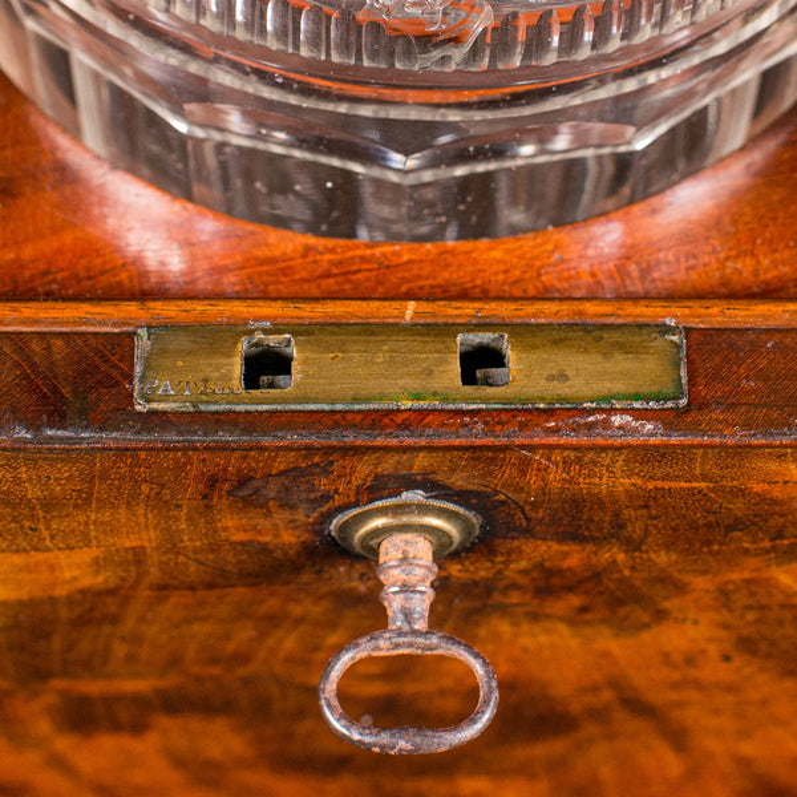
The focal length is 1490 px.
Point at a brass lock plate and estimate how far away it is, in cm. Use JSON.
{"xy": [407, 368], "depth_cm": 16.9}
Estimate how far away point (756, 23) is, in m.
0.176
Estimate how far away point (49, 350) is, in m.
0.169
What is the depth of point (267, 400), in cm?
16.8
